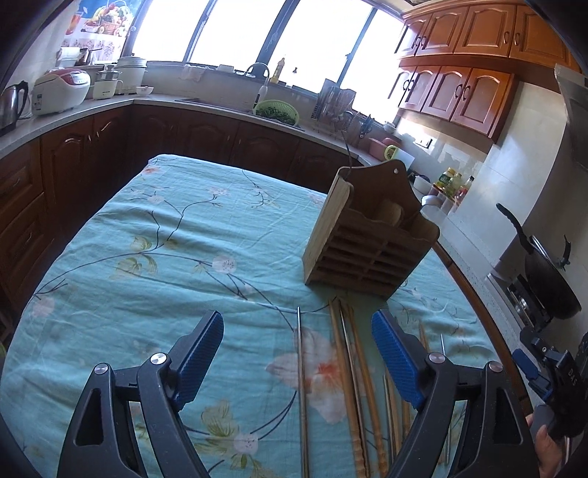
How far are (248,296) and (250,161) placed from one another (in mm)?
1028

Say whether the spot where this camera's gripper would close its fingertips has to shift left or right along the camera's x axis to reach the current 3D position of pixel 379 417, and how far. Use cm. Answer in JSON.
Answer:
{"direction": "right", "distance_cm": 8.6}

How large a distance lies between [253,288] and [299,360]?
10.4 cm

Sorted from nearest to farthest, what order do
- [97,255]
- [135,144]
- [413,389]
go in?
[413,389]
[97,255]
[135,144]

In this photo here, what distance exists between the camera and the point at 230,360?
0.183m

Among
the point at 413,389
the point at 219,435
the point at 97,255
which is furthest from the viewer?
the point at 97,255

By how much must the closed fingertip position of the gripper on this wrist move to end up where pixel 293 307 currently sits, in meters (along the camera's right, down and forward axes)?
(0.002, 0.039, 0.133)

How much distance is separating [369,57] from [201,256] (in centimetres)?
193.3

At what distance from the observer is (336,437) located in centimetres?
14.5

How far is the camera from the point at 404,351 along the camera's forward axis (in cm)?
7.6

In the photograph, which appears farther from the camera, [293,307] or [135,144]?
[135,144]

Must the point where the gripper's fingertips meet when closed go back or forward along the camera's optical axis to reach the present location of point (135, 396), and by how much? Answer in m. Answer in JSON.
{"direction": "back", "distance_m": 0.078}

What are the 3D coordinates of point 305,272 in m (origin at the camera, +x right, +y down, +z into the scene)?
(0.018, 0.037, 0.316)

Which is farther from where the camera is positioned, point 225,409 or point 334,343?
point 334,343

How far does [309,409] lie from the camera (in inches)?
6.50

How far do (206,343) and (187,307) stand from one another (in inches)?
5.85

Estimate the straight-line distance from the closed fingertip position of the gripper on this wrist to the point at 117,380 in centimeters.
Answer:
10.0

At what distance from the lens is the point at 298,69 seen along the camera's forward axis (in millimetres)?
1363

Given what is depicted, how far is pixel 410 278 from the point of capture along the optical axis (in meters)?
0.436

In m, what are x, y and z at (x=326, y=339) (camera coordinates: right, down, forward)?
(0.038, 0.105, 0.240)

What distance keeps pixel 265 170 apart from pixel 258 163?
0.184 feet

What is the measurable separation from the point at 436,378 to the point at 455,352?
344 mm

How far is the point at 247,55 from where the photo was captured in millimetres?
1289

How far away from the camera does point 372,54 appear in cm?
127.2

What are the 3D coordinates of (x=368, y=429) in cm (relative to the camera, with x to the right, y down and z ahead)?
(7.2, 17.3, 15.7)

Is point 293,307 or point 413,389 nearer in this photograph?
point 413,389

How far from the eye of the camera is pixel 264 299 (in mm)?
262
